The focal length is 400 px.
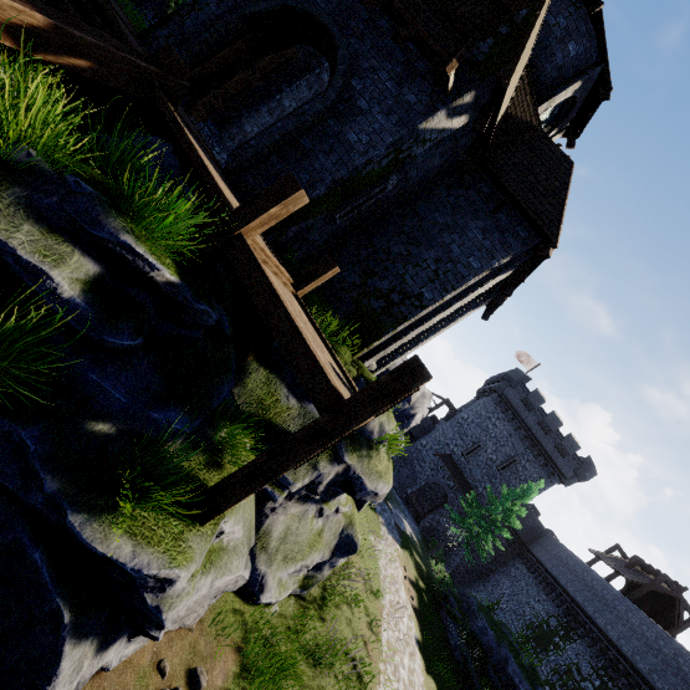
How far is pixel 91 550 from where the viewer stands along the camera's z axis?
376cm

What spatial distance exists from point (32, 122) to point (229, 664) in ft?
25.6

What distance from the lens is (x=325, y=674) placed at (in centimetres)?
899

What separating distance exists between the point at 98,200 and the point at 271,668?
7.71 meters

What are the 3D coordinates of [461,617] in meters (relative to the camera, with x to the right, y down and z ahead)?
(6.81, 15.79, 24.05)

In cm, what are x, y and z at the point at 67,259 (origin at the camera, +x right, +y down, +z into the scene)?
(-262, -82, 371)

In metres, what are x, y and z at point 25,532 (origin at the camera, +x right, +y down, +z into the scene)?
(-2.96, 1.73, 3.76)

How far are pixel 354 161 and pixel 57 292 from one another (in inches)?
246

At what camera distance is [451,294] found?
10.6m

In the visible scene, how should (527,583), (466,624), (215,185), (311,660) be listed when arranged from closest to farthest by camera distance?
(215,185), (311,660), (466,624), (527,583)

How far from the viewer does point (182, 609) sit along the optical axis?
15.2ft

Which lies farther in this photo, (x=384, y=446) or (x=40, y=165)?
(x=384, y=446)

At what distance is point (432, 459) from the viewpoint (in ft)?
133

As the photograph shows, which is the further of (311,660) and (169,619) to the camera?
(311,660)

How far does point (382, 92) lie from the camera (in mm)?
8304

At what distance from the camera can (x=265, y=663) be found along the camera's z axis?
7.05 m

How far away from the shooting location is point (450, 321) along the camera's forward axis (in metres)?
14.8

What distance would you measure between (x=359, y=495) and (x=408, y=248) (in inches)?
253

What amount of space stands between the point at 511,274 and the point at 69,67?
38.8ft

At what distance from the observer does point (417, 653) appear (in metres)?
16.1

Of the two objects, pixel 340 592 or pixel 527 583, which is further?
pixel 527 583

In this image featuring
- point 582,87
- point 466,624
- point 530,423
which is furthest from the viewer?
point 530,423

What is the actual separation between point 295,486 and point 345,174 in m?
6.32
